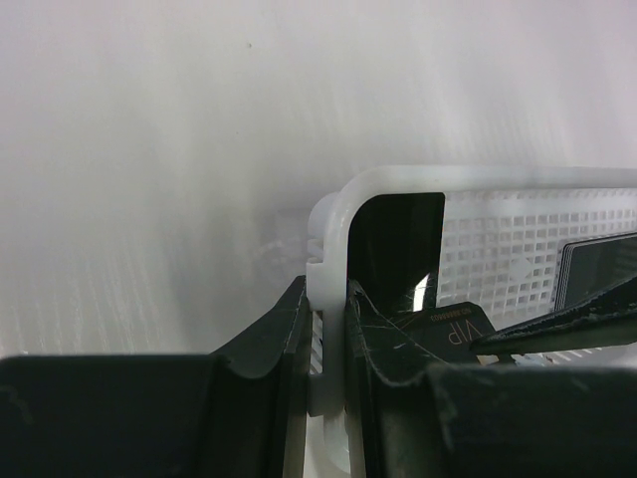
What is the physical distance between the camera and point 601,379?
32 mm

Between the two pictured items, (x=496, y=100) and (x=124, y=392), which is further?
(x=496, y=100)

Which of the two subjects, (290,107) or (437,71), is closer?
(290,107)

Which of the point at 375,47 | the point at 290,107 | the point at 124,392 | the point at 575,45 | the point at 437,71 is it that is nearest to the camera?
the point at 124,392

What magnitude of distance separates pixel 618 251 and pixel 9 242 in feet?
0.969

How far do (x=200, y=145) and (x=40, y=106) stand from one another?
5.4cm

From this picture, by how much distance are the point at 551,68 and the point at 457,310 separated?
0.727 ft

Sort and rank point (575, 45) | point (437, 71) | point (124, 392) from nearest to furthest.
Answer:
point (124, 392), point (437, 71), point (575, 45)

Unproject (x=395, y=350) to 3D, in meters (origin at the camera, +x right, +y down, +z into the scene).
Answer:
(0.015, 0.023, 0.082)

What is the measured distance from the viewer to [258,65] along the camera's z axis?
172 millimetres

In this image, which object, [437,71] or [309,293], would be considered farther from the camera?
[437,71]

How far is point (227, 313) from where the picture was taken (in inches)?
5.97

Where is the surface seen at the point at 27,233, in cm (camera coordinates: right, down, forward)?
(-9.6, -0.2, 12.4)

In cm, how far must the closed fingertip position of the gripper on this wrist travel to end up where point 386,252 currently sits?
3.2

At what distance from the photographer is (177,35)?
0.513 ft

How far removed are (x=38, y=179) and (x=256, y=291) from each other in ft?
0.277

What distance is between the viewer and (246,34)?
17.1 centimetres

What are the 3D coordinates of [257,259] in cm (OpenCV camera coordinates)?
(-2.7, 0.8, 16.0)

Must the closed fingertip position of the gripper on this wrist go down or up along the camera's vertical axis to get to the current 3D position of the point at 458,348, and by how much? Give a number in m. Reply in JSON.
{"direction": "down", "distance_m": 0.028}

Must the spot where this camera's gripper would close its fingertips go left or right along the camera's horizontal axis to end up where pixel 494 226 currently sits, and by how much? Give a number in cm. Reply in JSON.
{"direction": "right", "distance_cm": 8.7}

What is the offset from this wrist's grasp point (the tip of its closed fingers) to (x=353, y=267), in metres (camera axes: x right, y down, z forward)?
(0.011, -0.008, 0.006)

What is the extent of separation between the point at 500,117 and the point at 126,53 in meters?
0.216

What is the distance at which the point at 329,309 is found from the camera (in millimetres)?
117

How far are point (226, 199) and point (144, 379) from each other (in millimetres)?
130

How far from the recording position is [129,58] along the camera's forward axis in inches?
5.76

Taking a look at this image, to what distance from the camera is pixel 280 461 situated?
70 millimetres

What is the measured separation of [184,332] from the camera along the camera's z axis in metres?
0.143
